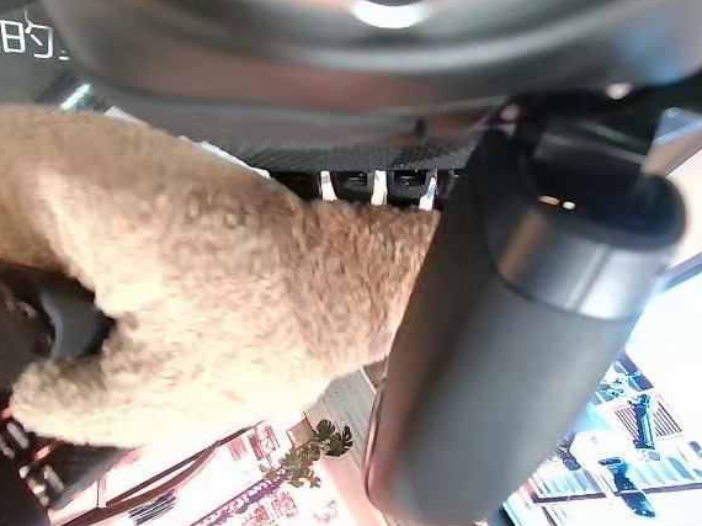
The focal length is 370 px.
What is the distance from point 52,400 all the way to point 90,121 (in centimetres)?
7.3

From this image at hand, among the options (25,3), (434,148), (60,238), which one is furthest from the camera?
(25,3)

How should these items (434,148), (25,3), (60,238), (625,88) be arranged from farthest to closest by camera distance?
(25,3)
(60,238)
(434,148)
(625,88)

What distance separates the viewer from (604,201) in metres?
0.049

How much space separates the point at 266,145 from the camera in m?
0.076

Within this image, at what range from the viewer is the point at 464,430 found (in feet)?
0.223

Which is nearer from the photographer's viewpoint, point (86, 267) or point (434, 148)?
point (434, 148)

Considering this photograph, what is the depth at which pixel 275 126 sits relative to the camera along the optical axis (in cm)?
6.6

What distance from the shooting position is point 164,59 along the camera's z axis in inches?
2.15

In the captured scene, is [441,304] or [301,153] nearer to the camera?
[441,304]

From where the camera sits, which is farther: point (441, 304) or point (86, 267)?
point (86, 267)

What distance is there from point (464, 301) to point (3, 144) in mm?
114

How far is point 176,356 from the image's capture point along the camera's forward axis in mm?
95

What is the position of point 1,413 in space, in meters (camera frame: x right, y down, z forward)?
(-0.111, 0.048, 0.123)

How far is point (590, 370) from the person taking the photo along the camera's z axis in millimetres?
57

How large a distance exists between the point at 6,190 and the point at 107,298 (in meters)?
0.036

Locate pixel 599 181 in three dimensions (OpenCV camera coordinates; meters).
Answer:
(0.035, -0.011, 0.050)

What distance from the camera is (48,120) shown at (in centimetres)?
9.7

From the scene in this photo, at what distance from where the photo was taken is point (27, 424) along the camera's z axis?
11.2 cm

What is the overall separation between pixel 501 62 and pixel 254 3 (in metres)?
0.032

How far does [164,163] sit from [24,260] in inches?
1.79

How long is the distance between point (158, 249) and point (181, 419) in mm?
45

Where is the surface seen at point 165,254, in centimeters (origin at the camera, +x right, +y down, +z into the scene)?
(-4.4, -0.2, 9.1)
